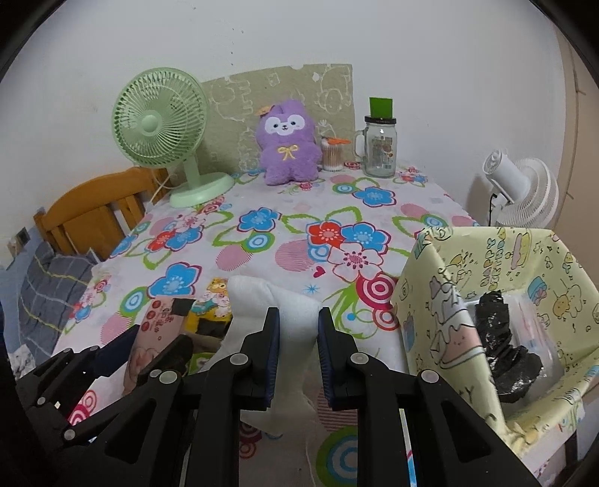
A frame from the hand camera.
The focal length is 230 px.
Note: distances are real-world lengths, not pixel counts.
### Length of the straight line joining the spot at pixel (371, 275) and the spot at pixel (403, 292)? Roughly is fine.
79 millimeters

### Which has more distance from the camera: the spot at pixel (360, 404) or the spot at pixel (403, 292)?
the spot at pixel (403, 292)

### How far back is the spot at pixel (196, 320) relative to the spot at pixel (476, 361), as seen by the camera? Roughly is fine.
127 millimeters

### Which object has the greater depth, the spot at pixel (483, 156) or the spot at pixel (371, 275)?
the spot at pixel (483, 156)

### Quick one: depth of the spot at pixel (302, 288)? Roughly is fine.
256 millimeters

